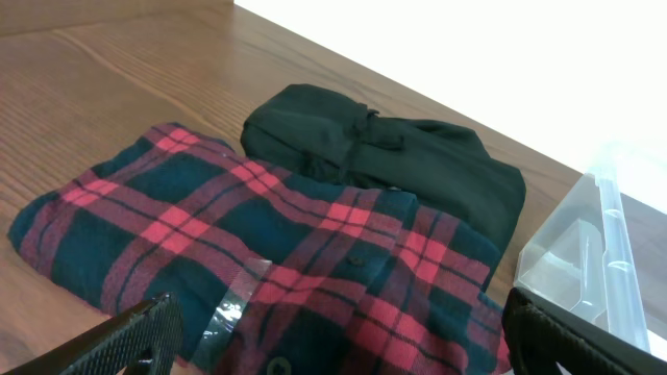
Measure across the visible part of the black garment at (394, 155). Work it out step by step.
Real size ~ 28.3 cm
Endpoints: (261, 105), (521, 204)
Size in the image = sqrt((521 - 261)**2 + (204 - 105)**2) = 278 px
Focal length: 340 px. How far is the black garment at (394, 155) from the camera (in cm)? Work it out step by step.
Depth = focal length * real size / size in the image = 340 * 28.3 / 278 = 34.6 cm
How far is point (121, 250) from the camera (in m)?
0.186
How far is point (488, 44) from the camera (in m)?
0.511
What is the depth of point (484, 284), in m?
0.211
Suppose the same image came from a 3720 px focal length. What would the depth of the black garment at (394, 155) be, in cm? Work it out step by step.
Depth = focal length * real size / size in the image = 3720 * 28.3 / 278 = 378.7 cm
